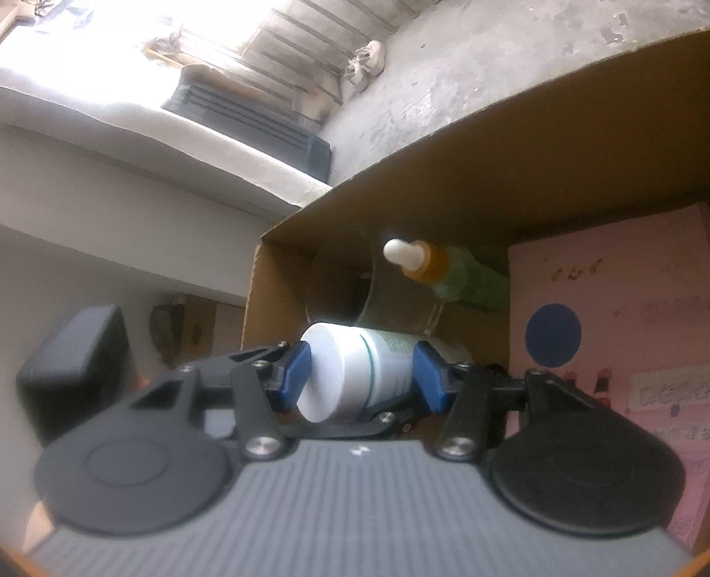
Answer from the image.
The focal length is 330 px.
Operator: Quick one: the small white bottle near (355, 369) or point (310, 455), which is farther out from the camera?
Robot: the small white bottle near (355, 369)
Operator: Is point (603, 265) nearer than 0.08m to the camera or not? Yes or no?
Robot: no
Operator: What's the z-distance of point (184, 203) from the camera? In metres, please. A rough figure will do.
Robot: 0.93m
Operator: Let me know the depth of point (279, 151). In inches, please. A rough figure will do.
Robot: 50in
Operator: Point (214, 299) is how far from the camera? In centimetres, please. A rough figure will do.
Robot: 114cm
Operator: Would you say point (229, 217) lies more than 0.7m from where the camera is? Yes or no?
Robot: yes
